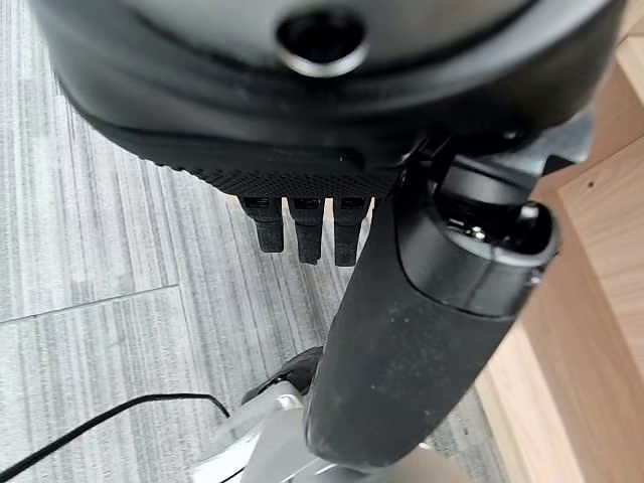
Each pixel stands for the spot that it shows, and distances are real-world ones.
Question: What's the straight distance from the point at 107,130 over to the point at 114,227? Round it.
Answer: 69 centimetres

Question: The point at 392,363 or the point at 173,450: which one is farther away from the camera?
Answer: the point at 173,450

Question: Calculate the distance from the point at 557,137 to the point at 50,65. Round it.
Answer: 103 centimetres

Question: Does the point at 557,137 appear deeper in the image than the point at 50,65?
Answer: nope

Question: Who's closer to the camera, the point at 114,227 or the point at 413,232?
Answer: the point at 413,232

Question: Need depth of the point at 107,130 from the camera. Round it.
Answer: 5 centimetres

